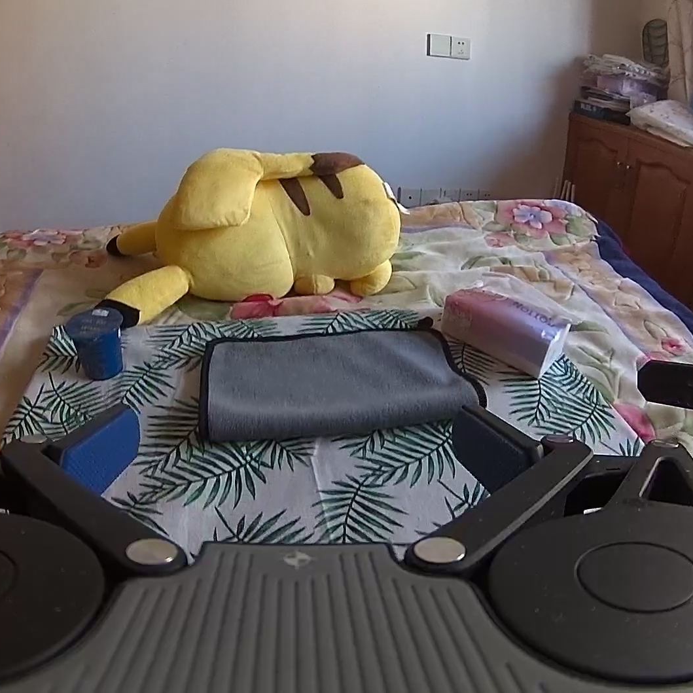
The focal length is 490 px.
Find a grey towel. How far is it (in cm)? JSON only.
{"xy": [333, 386], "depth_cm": 51.5}
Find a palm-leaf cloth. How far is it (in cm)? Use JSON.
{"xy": [176, 470], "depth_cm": 41.4}
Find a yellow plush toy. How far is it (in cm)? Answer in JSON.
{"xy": [281, 231], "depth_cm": 72.4}
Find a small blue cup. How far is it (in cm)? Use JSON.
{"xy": [94, 342], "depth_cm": 50.1}
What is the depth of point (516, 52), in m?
1.568
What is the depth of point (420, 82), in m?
1.607
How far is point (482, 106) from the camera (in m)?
1.663
